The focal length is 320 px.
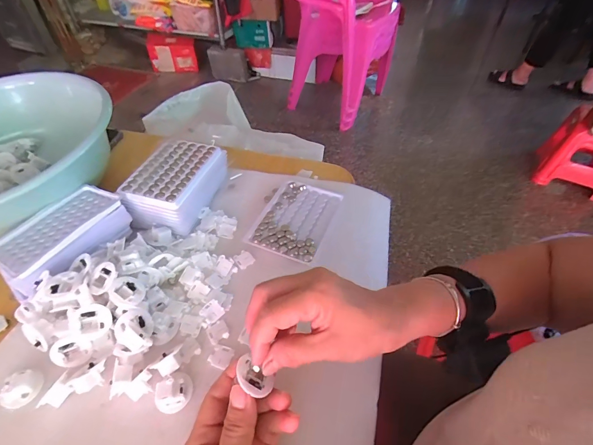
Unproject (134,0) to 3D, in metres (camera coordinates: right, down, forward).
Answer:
(-1.139, -1.567, 2.282)

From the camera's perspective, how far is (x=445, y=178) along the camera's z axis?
163.6cm

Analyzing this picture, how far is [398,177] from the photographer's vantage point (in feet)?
5.278

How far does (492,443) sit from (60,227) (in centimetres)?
45.2

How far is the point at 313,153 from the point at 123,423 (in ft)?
1.677

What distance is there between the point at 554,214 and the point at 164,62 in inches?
107.32

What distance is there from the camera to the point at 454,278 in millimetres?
297

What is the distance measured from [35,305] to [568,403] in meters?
0.439

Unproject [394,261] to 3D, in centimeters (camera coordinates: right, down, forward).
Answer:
(38.6, 15.2, 126.9)

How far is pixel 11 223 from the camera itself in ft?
1.320

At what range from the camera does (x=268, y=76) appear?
2.465 metres

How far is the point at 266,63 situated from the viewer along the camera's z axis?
2409 mm

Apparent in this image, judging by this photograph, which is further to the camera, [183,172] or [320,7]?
[320,7]

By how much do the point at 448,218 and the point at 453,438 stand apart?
1.313 metres

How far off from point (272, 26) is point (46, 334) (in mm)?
2592

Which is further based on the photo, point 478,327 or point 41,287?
point 41,287

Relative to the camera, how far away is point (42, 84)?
1.618 feet

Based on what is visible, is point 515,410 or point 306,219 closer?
point 515,410

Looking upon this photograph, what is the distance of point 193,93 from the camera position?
84.0cm

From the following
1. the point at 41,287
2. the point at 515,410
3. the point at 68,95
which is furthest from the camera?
the point at 68,95

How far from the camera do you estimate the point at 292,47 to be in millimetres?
2344

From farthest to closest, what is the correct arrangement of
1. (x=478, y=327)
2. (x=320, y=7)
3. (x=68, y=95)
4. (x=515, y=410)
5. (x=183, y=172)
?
1. (x=320, y=7)
2. (x=68, y=95)
3. (x=183, y=172)
4. (x=478, y=327)
5. (x=515, y=410)

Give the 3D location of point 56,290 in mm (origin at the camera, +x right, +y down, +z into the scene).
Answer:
(-237, 67, 320)
